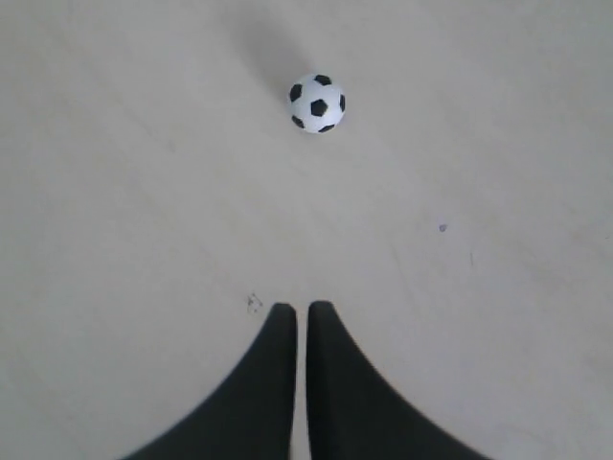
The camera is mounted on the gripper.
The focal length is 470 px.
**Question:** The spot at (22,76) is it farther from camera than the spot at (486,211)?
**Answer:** Yes.

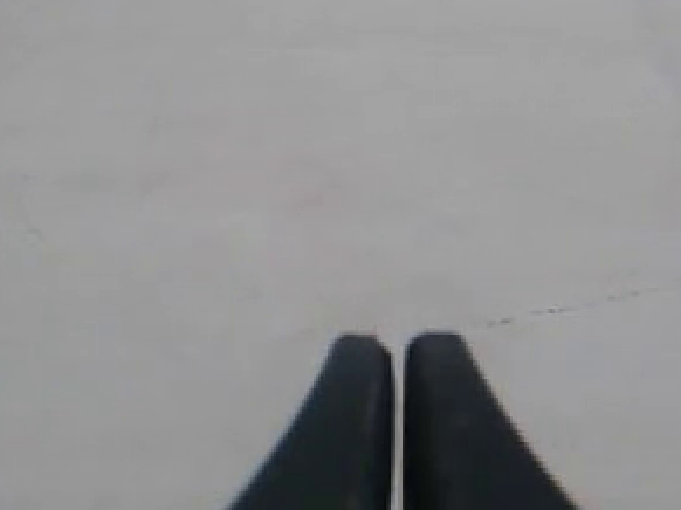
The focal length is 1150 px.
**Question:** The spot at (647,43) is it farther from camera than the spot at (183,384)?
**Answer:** Yes.

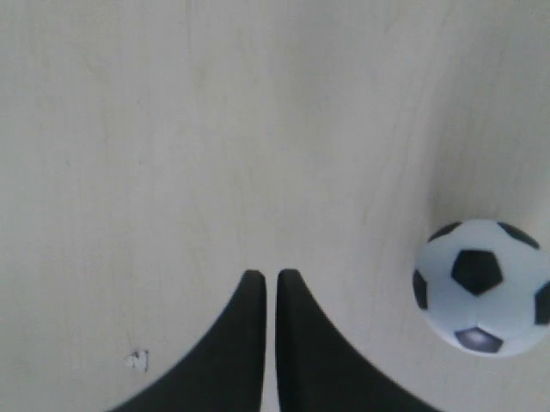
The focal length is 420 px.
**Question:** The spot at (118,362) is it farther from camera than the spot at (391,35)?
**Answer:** Yes.

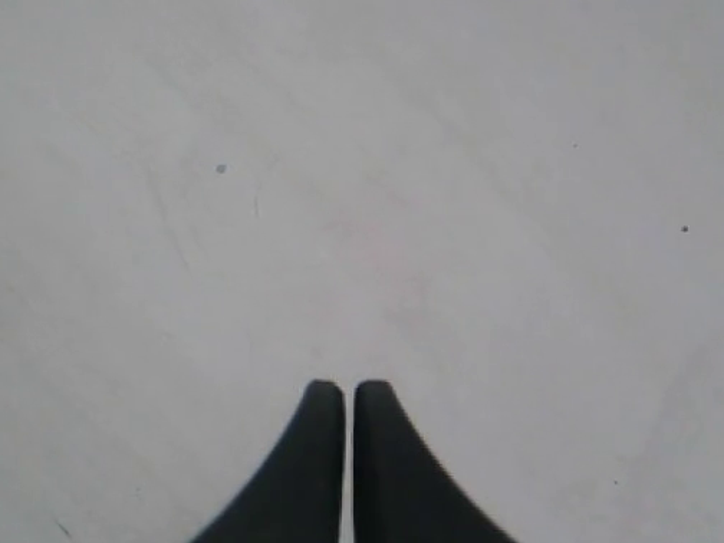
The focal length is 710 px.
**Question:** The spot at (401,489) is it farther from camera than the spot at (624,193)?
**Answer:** No.

